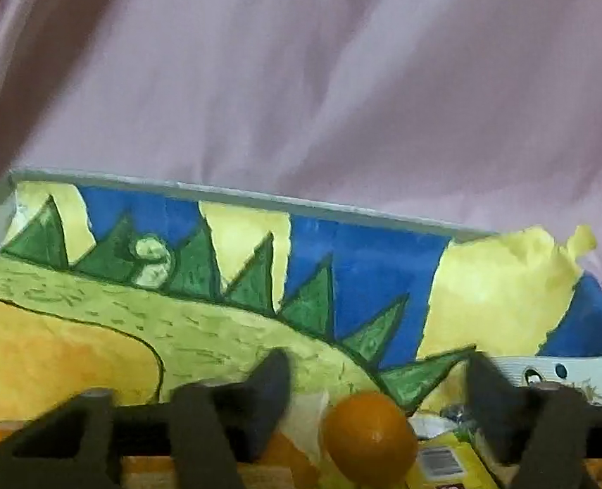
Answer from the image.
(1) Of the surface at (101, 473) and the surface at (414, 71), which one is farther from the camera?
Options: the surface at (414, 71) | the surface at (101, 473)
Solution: the surface at (414, 71)
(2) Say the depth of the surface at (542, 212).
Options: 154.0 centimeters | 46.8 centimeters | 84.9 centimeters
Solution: 46.8 centimeters
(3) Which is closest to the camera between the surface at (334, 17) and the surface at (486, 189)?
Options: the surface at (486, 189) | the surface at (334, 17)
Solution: the surface at (334, 17)
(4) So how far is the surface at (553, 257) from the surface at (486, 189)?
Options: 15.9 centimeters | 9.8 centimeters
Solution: 15.9 centimeters
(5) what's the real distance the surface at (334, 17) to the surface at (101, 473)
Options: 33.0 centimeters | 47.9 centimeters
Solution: 33.0 centimeters
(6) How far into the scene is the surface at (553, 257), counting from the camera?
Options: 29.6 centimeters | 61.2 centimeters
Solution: 29.6 centimeters
